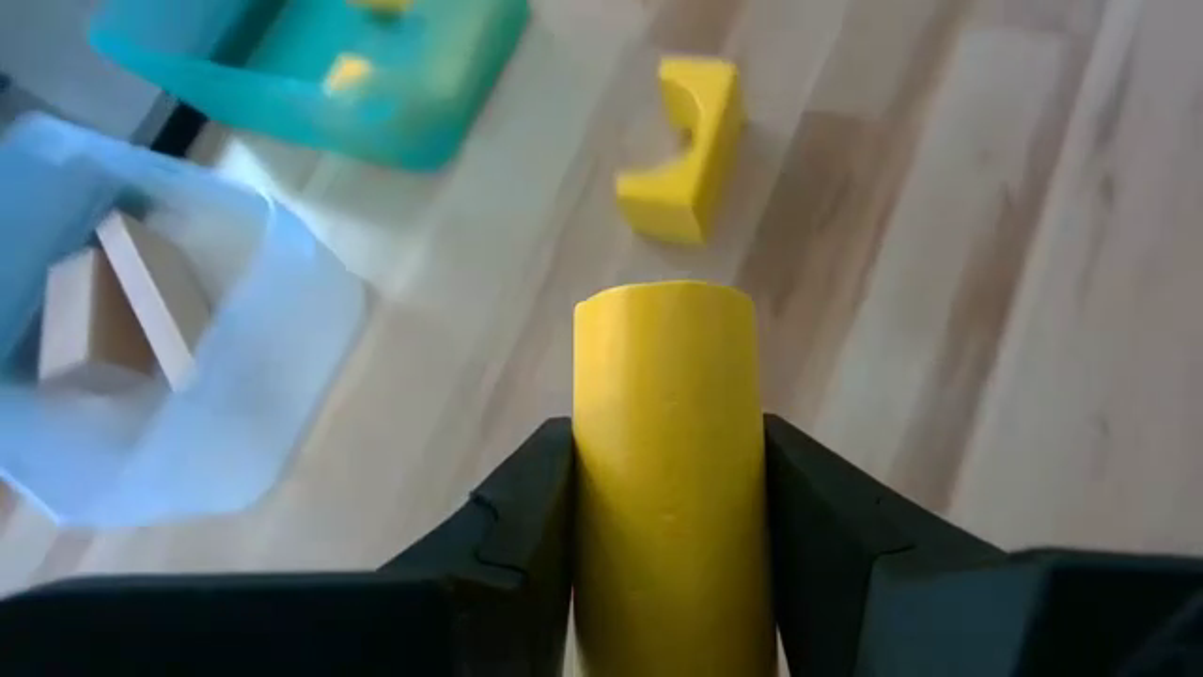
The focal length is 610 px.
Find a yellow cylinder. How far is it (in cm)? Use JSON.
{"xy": [671, 472], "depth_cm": 8.2}
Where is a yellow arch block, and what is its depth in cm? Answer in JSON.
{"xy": [705, 151], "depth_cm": 21.0}
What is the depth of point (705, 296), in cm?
8.9
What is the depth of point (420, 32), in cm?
31.2
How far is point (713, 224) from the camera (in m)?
0.229
